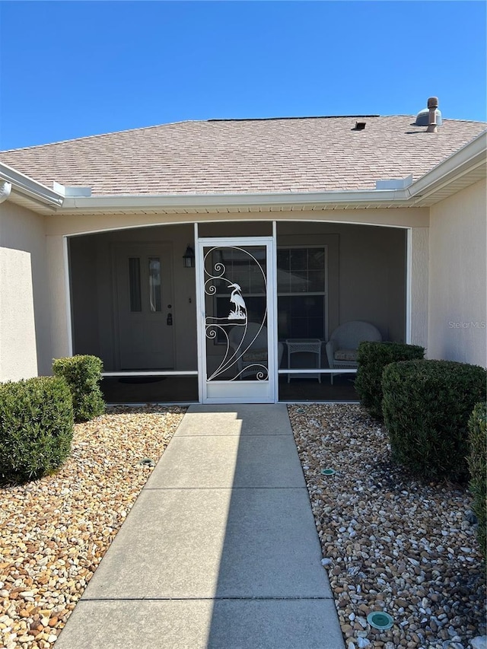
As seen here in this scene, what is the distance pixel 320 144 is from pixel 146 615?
8.36 m

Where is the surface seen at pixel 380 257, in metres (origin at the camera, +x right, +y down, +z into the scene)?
(2.75, -1.34, 9.27)

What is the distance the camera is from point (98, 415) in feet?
21.0

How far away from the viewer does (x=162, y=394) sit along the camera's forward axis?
794 centimetres

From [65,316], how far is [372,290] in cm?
579

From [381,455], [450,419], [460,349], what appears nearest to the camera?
[450,419]

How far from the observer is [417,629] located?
238 centimetres

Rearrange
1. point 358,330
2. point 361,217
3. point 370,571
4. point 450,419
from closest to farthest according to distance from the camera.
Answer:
1. point 370,571
2. point 450,419
3. point 361,217
4. point 358,330

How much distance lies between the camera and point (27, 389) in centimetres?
442

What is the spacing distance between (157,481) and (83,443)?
1.48m

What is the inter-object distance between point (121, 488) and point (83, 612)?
1.62m

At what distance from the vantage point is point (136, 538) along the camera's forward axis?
334 cm

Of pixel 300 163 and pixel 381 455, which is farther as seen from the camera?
pixel 300 163

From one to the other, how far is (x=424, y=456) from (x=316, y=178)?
4.53 meters

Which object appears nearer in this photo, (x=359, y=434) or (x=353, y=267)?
(x=359, y=434)

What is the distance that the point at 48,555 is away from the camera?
10.3 feet

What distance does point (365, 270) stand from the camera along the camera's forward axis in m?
9.30

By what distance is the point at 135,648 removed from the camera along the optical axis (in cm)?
231

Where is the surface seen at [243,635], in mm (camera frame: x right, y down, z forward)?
(-2, 1594, 2375)

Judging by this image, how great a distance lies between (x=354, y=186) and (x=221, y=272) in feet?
7.56

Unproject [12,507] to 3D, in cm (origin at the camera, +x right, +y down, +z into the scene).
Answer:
(-190, 151, 381)

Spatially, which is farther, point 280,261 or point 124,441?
point 280,261

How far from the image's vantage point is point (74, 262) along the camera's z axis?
9023 millimetres
